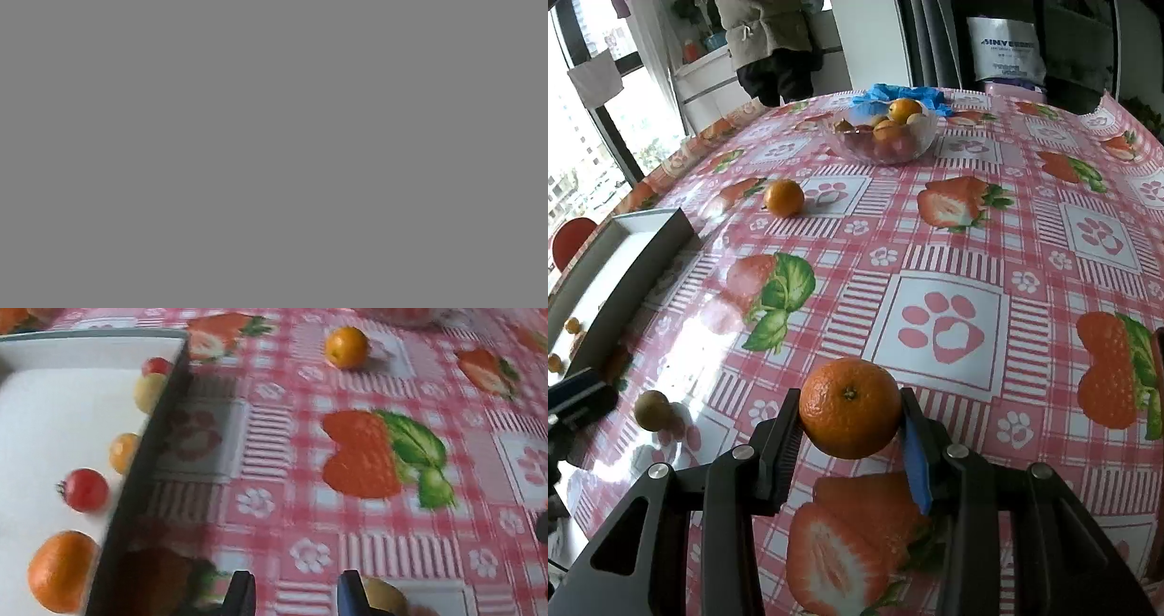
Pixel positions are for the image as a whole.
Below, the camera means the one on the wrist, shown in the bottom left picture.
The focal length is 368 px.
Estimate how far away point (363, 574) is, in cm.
17.3
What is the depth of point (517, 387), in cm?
29.8
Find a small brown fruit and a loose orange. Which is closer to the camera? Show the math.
Small brown fruit: at (385, 597), depth ~ 14.7 cm
Loose orange: at (347, 348), depth ~ 25.2 cm
Comparison: 14.7 < 25.2
Closer: small brown fruit
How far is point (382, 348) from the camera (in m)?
0.30
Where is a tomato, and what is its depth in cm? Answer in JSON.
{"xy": [86, 490], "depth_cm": 16.2}
